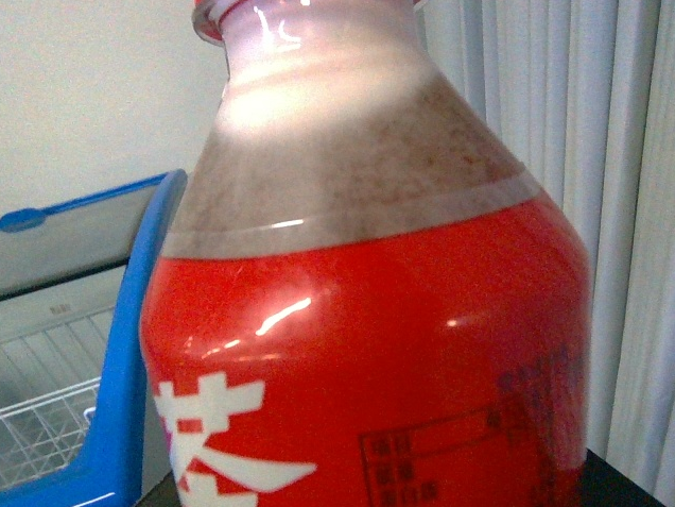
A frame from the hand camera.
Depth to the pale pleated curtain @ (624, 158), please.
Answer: I'd say 34 cm.
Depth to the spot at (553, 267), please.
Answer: I'd say 7 cm.
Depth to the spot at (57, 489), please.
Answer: I'd say 28 cm.
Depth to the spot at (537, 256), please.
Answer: I'd say 7 cm.
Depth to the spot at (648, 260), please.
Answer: I'd say 35 cm.
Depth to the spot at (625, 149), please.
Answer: I'd say 34 cm.
